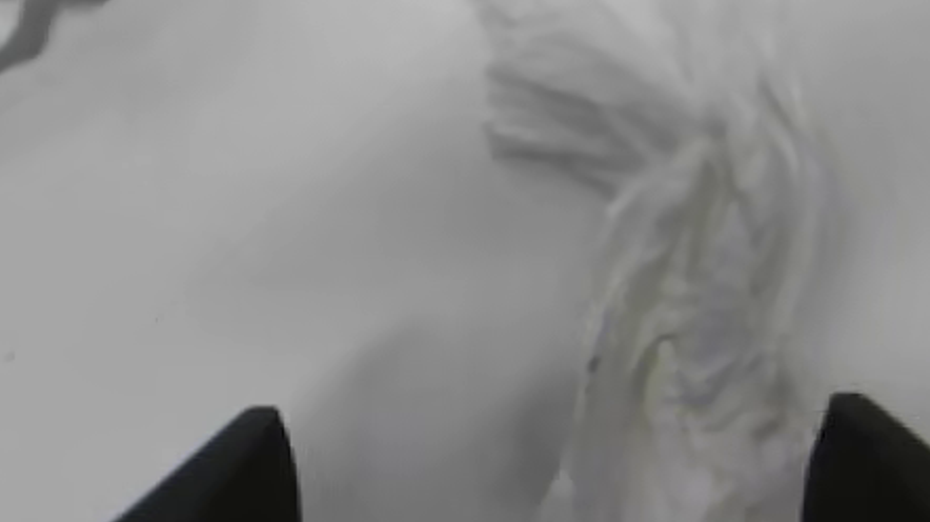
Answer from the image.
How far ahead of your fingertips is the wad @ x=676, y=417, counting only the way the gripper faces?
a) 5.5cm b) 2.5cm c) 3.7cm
b
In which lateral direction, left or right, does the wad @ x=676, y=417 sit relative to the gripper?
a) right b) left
a
